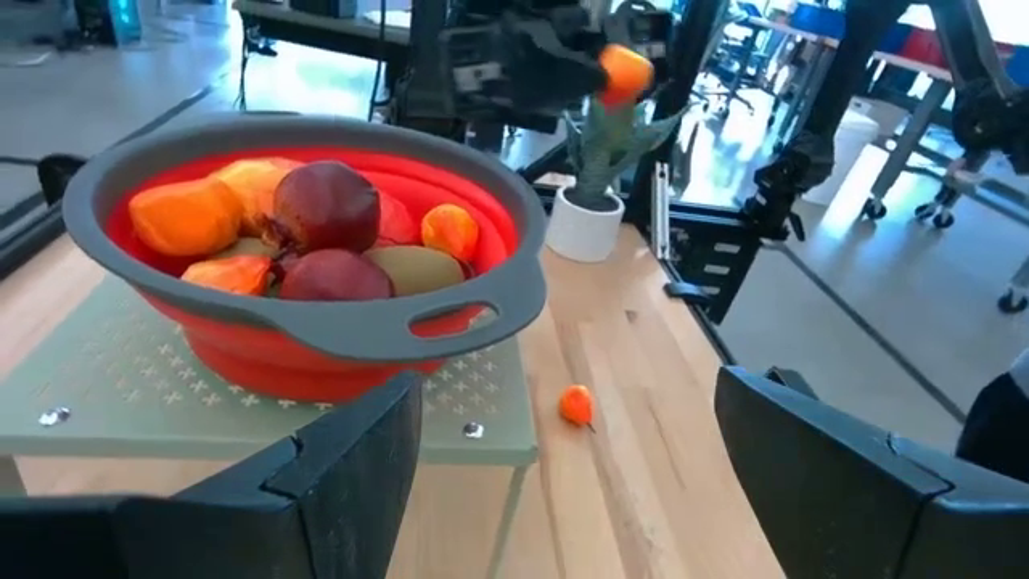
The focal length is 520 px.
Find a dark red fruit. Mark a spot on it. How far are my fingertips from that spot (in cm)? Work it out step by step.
Where the fingertips would meet: pixel (566, 386), depth ≈ 11.0 cm
Dark red fruit: pixel (330, 275), depth ≈ 20.1 cm
Forward = object depth - fingertip depth = 20.1 - 11.0 = 9.1 cm
Right of the fingertips ≈ -8.3 cm
Down from the fingertips ≈ -2.7 cm
Straight-line distance = sqrt(forward^2 + right^2 + down^2) = sqrt(9.1^2 + (-8.3)^2 + (-2.7)^2) = 12.6 cm
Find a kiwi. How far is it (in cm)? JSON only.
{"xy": [423, 271], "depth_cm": 25.7}
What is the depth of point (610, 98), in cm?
34.0
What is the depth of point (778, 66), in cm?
436.5
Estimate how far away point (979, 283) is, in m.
3.202
